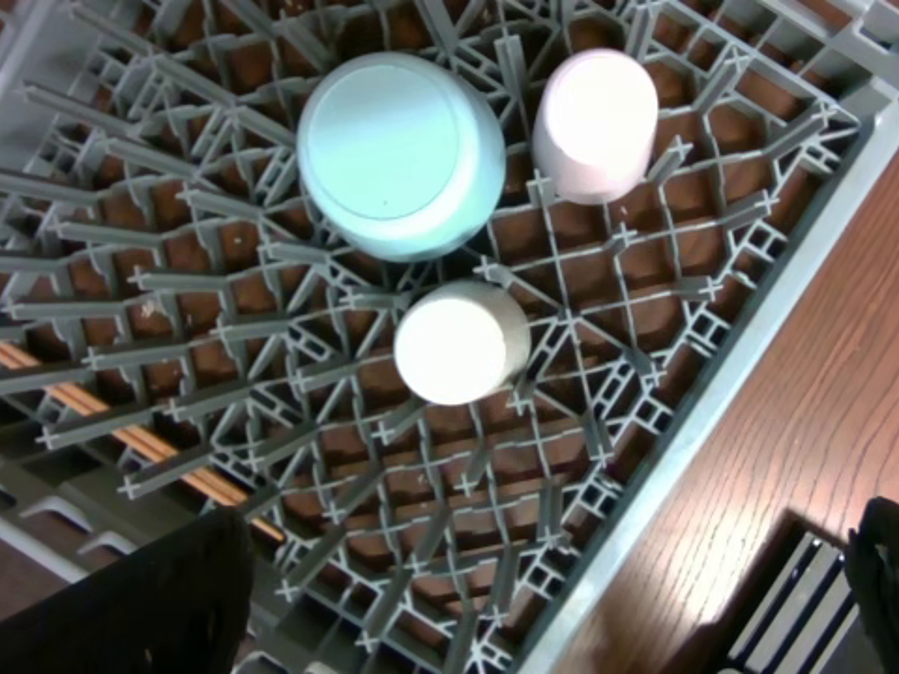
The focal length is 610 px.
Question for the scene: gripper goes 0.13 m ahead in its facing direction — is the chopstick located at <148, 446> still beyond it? Yes.
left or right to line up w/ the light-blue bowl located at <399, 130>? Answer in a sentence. Relative to the end effector, the light-blue bowl located at <399, 130> falls on the left.
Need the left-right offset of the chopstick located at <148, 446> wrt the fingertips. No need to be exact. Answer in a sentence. Measured left/right from the fingertips, the chopstick located at <148, 446> sits 27 cm to the left.
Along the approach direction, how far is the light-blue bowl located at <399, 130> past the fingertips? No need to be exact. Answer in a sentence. In the gripper's forward direction, the gap from the tips to the light-blue bowl located at <399, 130> measures 26 cm.
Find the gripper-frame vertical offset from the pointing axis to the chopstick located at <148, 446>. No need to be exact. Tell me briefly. Move 17 cm down.
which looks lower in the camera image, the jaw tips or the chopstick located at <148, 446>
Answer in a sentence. In the camera image, the jaw tips appear lower than the chopstick located at <148, 446>.
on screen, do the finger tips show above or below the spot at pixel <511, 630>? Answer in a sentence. In the shot, the finger tips are above the spot at pixel <511, 630>.
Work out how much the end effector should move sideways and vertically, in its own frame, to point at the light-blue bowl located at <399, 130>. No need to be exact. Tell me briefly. You'd move 8 cm to the left and 4 cm up.
